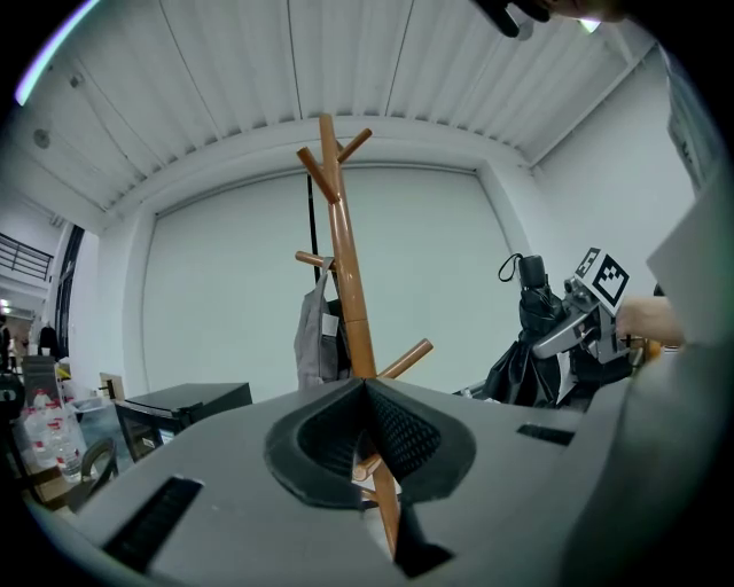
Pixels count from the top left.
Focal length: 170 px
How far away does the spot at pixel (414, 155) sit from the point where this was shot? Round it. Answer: 1.25 meters from the camera.
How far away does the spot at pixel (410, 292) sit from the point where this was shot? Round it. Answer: 1.12 meters from the camera.
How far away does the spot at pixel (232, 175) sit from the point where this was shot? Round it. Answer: 1.09 meters from the camera.
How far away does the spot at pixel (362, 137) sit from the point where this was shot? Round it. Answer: 0.26 meters from the camera.
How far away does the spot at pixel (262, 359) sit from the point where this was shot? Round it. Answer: 0.96 meters from the camera.
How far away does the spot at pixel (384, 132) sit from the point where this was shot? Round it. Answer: 1.11 meters from the camera.
